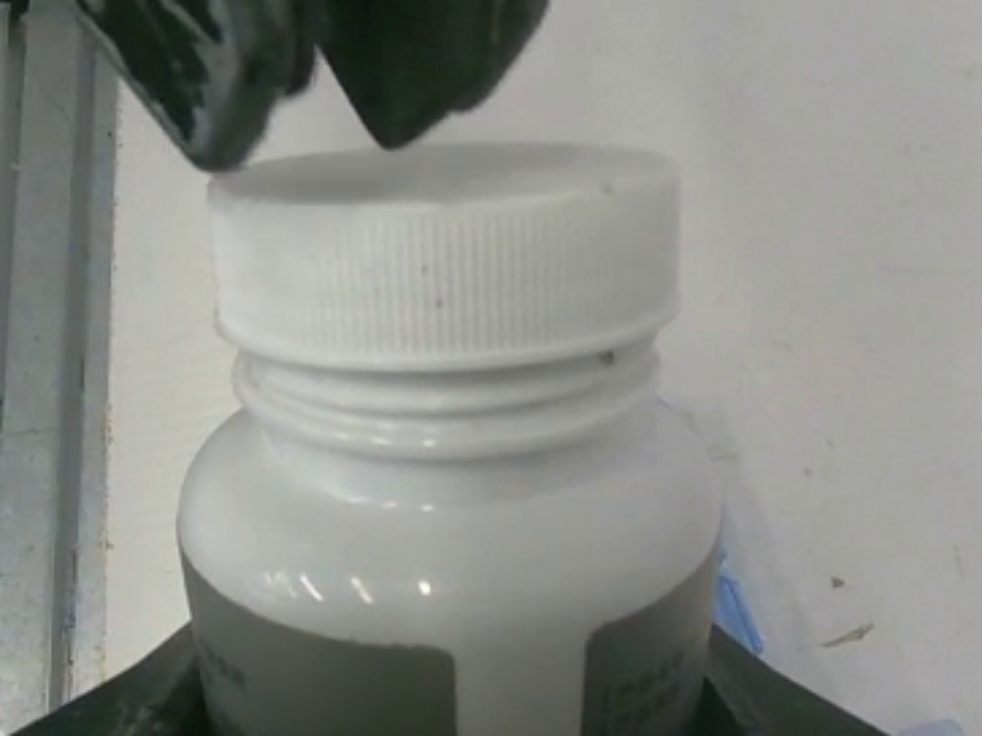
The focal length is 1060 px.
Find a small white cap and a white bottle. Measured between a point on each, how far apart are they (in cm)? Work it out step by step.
Small white cap: at (445, 258), depth ≈ 7.6 cm
White bottle: at (450, 518), depth ≈ 8.3 cm
Gap across the image ≈ 1.9 cm
Depth gap = 8.3 − 7.6 = 0.7 cm
Straight-line distance = √(gap across the image² + depth gap²) = √(1.9² + 0.7²) = 2.0 cm
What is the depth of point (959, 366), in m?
0.330
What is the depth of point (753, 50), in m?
0.370
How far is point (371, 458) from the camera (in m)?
0.084
